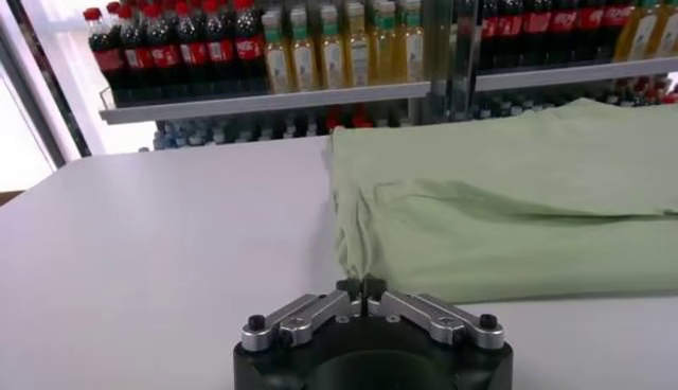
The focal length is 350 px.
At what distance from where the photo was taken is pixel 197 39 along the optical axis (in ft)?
2.843

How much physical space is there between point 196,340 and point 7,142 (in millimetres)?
2068

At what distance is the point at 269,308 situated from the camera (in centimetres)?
22.5

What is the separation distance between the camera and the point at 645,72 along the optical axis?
953 mm

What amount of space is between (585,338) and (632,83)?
1341 millimetres

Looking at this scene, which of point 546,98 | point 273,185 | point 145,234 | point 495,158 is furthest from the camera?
point 546,98

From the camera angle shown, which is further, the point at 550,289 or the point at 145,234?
the point at 145,234

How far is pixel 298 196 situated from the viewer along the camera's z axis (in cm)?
33.9

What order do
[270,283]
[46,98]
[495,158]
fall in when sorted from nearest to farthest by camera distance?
[270,283], [495,158], [46,98]

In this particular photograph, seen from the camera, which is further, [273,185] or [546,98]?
[546,98]

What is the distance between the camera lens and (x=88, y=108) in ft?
5.043

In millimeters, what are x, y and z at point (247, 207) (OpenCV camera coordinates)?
(-86, 6, 328)

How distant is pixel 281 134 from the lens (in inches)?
44.57

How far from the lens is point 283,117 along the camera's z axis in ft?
3.919

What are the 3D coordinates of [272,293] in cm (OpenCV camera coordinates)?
(-4.5, 6.2, 23.7)

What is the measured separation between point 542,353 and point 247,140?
102.3cm

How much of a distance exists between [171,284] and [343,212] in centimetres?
14.2

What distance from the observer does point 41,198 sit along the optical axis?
36.4 centimetres

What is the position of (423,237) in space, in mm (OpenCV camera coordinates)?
(66, 29, 273)

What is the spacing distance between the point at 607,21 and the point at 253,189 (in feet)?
3.495

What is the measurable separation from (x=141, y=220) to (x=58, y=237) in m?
0.069

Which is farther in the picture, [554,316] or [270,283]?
[270,283]

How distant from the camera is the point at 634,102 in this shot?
107.4 centimetres
